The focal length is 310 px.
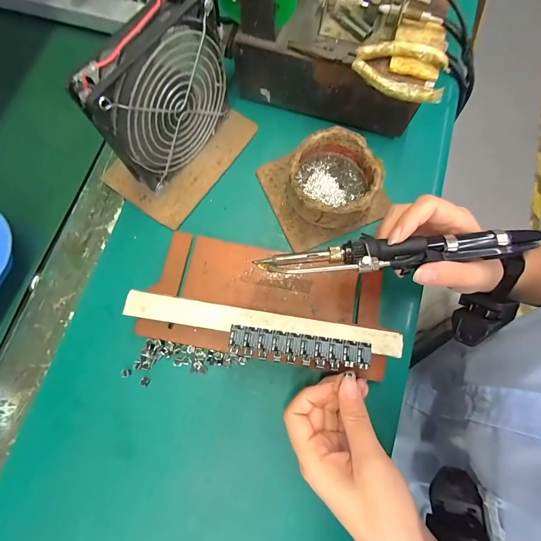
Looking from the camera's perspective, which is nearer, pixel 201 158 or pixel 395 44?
pixel 395 44

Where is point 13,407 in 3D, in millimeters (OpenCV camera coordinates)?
(-221, 118, 264)

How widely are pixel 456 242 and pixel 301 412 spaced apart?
0.17m

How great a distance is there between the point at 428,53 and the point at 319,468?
0.33 meters

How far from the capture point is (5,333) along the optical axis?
287 millimetres

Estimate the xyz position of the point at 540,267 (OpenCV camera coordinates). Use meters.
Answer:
(0.263, -0.003, 0.299)

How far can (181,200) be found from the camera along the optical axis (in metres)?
0.30

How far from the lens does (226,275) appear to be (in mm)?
284

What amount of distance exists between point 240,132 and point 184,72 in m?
0.09

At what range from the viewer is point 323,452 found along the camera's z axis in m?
0.21

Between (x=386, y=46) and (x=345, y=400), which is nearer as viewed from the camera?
(x=345, y=400)

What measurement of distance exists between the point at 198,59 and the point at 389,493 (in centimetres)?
33.3

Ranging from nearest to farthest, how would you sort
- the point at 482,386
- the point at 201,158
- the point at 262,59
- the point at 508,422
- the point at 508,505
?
the point at 508,505 → the point at 508,422 → the point at 482,386 → the point at 262,59 → the point at 201,158

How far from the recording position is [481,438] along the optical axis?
0.23 metres

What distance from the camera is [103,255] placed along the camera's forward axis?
0.972 ft

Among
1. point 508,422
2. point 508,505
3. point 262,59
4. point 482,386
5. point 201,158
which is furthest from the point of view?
point 201,158

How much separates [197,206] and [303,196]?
10.8 centimetres

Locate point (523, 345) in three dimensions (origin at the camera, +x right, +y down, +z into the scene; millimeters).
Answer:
(199, 59, 242)

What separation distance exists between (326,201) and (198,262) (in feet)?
0.44

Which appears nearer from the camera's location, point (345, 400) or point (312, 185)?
point (345, 400)

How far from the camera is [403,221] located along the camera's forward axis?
0.22m

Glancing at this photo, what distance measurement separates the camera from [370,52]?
259mm

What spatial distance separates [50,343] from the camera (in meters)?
0.28
